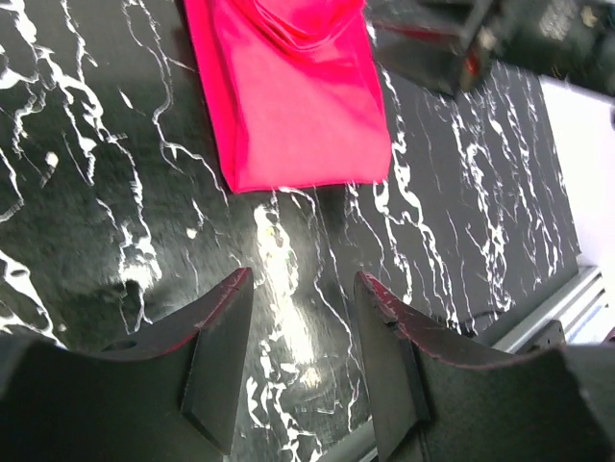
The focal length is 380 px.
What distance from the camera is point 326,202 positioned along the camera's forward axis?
326mm

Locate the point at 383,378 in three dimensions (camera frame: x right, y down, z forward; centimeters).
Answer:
(2.0, 3.8, 9.9)

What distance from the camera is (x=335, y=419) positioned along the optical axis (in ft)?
1.008

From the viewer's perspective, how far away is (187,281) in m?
0.251

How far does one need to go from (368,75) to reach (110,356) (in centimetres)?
33.7

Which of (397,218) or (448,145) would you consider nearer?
(397,218)

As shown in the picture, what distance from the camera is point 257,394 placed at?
27.0 centimetres

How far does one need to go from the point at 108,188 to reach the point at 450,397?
9.16 inches

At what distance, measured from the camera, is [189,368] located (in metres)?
0.071

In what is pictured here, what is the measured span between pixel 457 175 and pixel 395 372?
15.89 inches

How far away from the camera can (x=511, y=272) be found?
0.491 m

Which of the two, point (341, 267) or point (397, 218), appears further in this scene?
point (397, 218)

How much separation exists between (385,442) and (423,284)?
30.7cm

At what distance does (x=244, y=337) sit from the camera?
13.1 cm

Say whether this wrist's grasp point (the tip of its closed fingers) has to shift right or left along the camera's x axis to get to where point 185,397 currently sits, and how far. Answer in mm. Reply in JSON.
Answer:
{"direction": "left", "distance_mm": 21}

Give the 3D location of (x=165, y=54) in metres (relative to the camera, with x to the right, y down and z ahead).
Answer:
(-0.100, -0.125, 0.259)

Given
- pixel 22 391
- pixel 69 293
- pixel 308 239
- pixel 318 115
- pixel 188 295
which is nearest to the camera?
pixel 22 391

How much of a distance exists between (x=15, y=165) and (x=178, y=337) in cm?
19.2

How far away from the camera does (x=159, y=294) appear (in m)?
0.240

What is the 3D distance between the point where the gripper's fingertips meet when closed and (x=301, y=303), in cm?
15.5

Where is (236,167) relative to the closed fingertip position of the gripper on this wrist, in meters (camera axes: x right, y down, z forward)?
(-0.048, -0.066, 0.112)

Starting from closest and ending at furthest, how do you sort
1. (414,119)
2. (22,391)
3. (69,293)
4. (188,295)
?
(22,391), (69,293), (188,295), (414,119)

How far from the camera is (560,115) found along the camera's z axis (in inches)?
24.44

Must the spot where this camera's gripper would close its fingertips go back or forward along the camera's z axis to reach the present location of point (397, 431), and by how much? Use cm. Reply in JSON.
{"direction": "back", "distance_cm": 6.5}

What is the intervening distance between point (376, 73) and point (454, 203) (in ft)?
0.578

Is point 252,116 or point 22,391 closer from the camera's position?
point 22,391

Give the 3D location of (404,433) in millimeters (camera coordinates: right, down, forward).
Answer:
(20, 42, 78)
